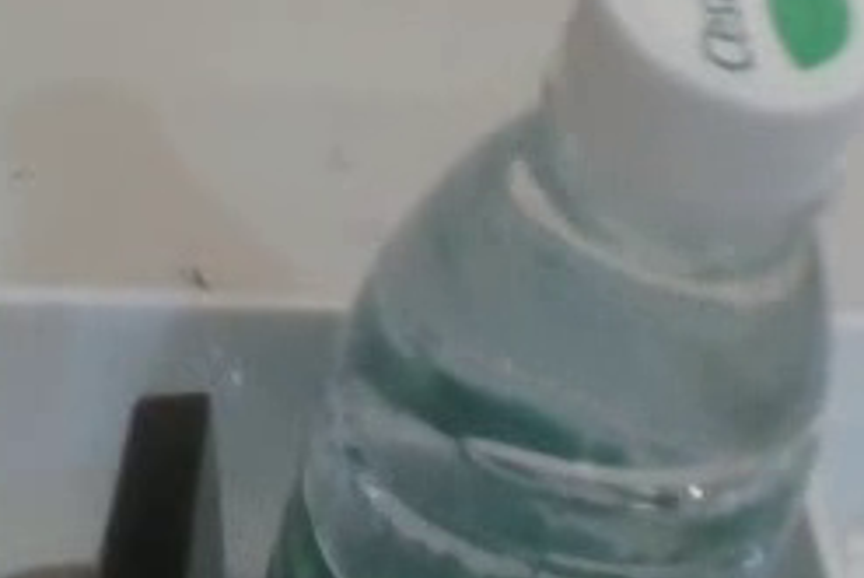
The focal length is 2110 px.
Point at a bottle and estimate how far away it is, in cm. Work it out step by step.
Location: (603, 397)
Opposite edges: (391, 239), (819, 421)
Apparent size = sqrt((819 - 391)**2 + (421 - 239)**2) = 465 px
Real size ~ 5.4 cm
Distance = focal length * real size / apparent size = 2110 * 5.4 / 465 = 24.5 cm
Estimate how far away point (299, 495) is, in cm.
28.1
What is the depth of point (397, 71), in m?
0.48
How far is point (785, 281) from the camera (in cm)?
23.5
